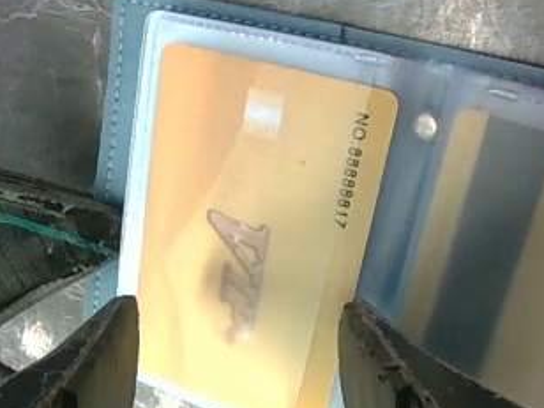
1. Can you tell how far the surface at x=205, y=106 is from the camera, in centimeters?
15.3 cm
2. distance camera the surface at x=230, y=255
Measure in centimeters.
16.1 cm
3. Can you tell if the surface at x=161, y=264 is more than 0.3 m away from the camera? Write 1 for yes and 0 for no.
0
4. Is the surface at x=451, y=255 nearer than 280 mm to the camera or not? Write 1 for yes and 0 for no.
1
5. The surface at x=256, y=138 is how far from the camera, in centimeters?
15.1 cm
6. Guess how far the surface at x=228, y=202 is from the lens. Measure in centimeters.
15.8 cm
